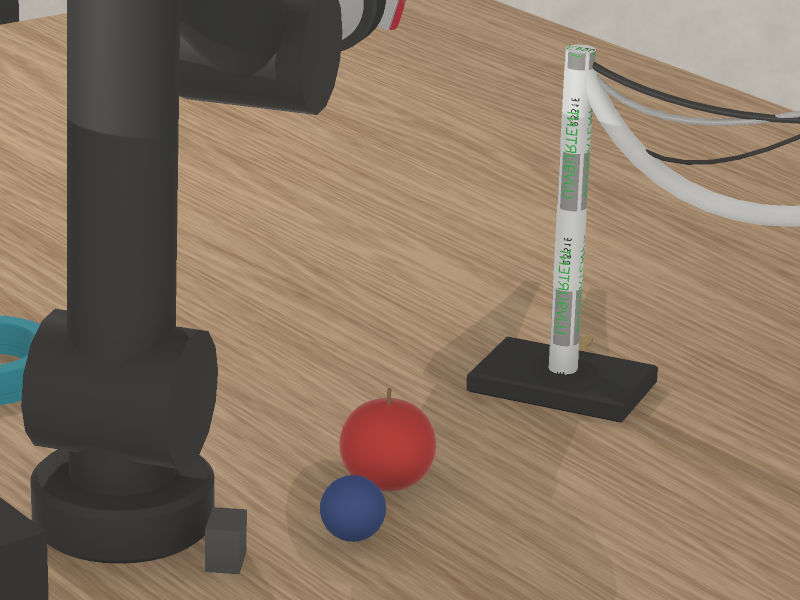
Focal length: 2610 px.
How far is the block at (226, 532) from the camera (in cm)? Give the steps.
Physical size ≈ 3.8 cm
Endpoints: (226, 508), (226, 572)
Size in the image = 572 − 508 = 64 px
Distance from the camera = focal length × physical size / size in the image = 2610 × 3.8 / 64 = 155.0 cm
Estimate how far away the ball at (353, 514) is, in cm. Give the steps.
Physical size ≈ 3.9 cm
Endpoints: (353, 475), (353, 541)
Size in the image = 541 − 475 = 66 px
Distance from the camera = focal length × physical size / size in the image = 2610 × 3.9 / 66 = 154.2 cm
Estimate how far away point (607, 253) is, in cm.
202.3
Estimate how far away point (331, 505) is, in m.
1.555
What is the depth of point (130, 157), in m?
1.473
